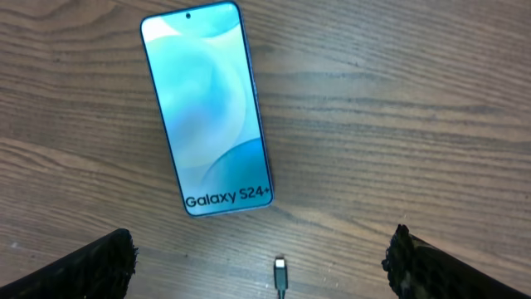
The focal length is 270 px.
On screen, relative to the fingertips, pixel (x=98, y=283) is lower.
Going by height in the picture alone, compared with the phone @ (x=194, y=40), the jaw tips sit lower.
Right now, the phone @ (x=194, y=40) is 158 mm from the gripper tips.
